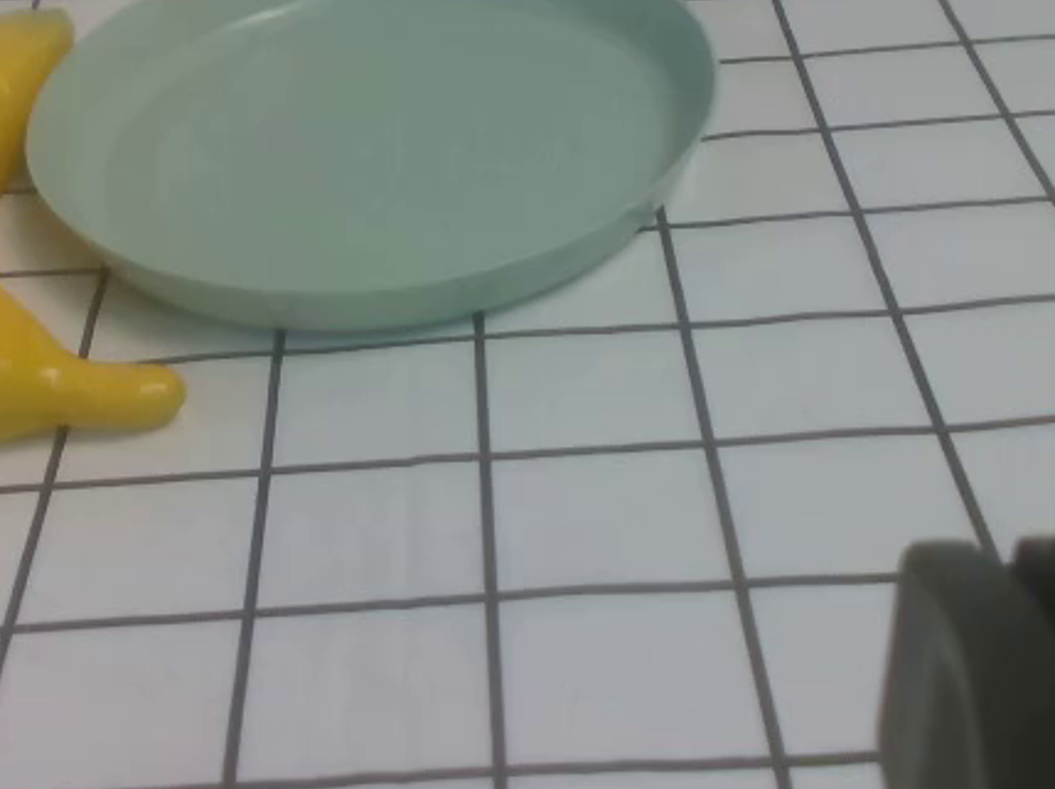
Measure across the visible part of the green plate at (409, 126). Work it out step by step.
Actual size: about 18.5 cm
Edge pixels: (29, 165), (710, 97)
Size in the image = sqrt((710 - 29)^2 + (165 - 97)^2) = 684 px
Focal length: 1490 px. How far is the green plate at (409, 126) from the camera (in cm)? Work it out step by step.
Depth = focal length * actual size / size in the image = 1490 * 18.5 / 684 = 40.3 cm
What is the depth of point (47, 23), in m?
0.45
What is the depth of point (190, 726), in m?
0.28
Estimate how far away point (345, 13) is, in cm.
48.4
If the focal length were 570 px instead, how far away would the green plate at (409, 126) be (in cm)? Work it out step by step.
Depth = focal length * actual size / size in the image = 570 * 18.5 / 684 = 15.4 cm
